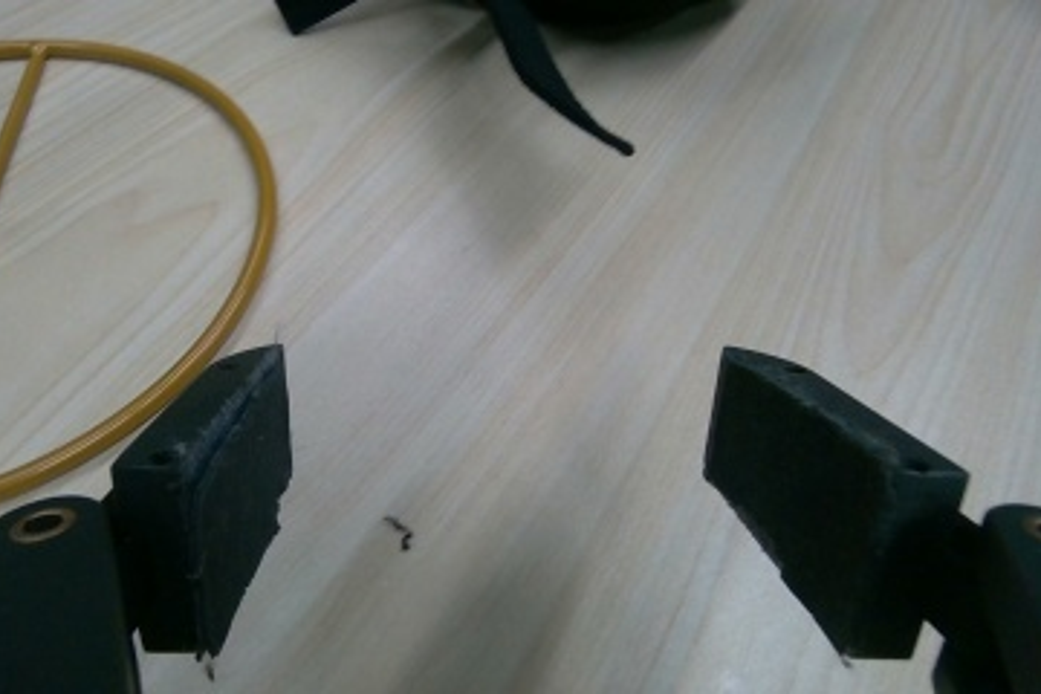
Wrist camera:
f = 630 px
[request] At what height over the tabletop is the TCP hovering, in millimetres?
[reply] I'd estimate 35 millimetres.
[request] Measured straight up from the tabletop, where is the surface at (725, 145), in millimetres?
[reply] It's 0 millimetres up.
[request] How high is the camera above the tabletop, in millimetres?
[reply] It's 136 millimetres up.
